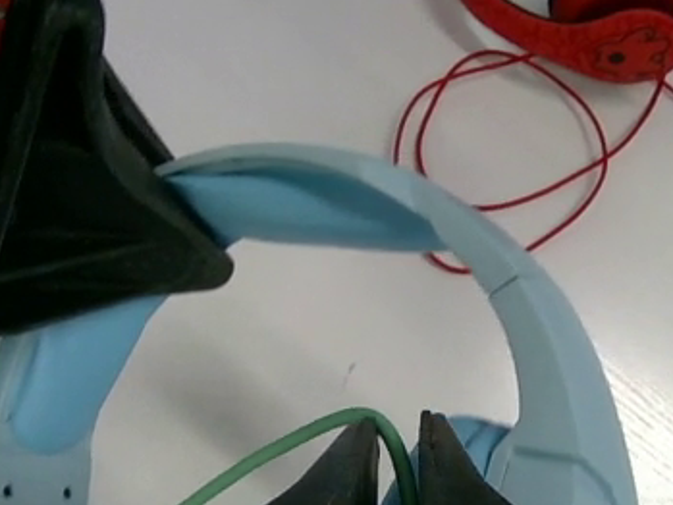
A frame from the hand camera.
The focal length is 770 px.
Operator: Are the camera and point [448, 241] separated by more than 0.1 m? Yes or no?
Robot: yes
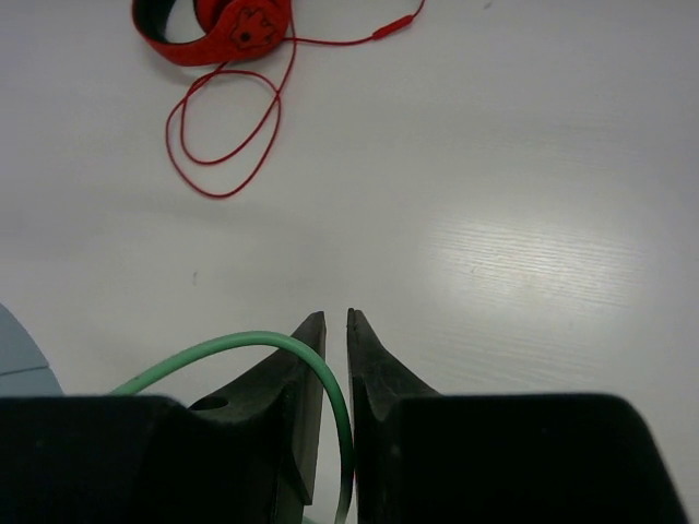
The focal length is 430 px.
Operator: Are the camera and point [516, 171] separated by more than 0.85 m? Yes or no?
Robot: no
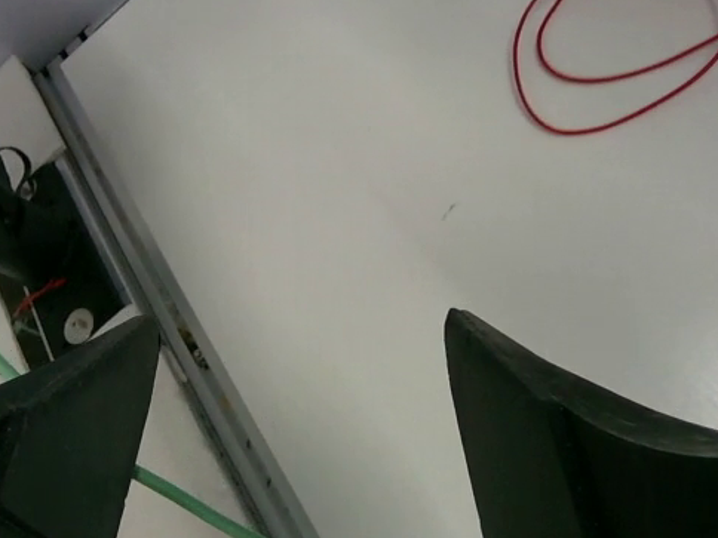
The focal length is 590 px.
Operator: Are the camera and point [174, 263] separated by more than 1 m? Yes or no?
Robot: no
